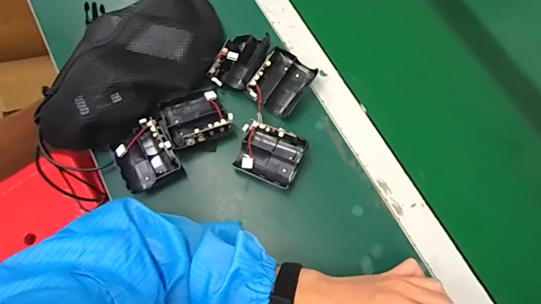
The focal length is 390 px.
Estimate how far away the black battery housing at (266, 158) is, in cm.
48.7
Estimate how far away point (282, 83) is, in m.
0.49
